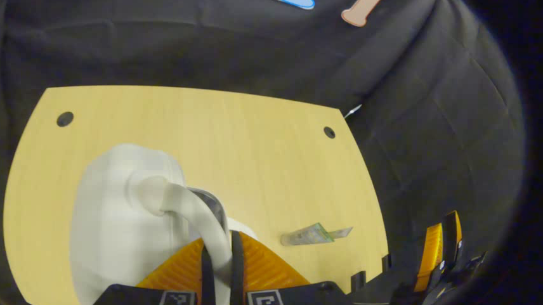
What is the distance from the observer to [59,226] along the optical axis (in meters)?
0.243

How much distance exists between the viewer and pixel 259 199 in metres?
0.555

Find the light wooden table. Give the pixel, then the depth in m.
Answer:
(224, 125), 0.637 m

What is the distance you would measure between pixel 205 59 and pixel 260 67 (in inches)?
9.72

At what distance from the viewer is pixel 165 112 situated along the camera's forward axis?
22.07 inches

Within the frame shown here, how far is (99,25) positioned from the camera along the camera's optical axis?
1.341ft

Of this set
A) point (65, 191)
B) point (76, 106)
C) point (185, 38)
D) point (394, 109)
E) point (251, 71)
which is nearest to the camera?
point (65, 191)

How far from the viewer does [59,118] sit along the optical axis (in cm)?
35.0

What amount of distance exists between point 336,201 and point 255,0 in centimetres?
86.8

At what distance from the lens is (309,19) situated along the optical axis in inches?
25.79

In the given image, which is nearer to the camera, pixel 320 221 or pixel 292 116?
pixel 320 221

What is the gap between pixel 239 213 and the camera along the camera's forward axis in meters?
0.506

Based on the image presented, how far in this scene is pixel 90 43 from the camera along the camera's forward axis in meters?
0.452

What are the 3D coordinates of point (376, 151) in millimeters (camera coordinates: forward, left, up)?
(1252, -723, 6)

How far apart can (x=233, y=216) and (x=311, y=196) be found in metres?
0.277

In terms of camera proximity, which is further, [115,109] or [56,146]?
[115,109]

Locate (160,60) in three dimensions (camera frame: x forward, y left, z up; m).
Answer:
(0.664, 0.437, 0.440)

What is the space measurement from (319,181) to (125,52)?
95.0cm
